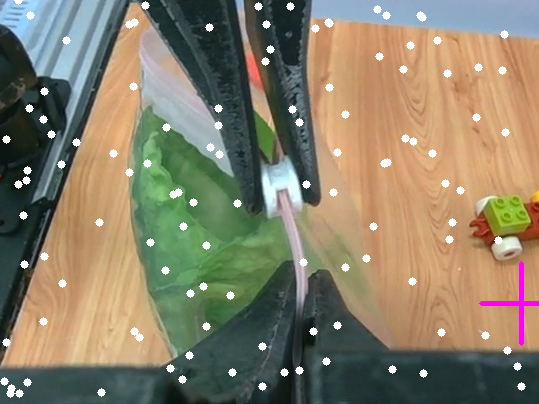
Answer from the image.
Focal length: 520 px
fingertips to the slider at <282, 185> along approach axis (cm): 0.9
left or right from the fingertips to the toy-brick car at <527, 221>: right
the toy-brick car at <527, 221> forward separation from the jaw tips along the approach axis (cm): 22.9
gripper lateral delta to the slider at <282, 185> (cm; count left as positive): +0.5
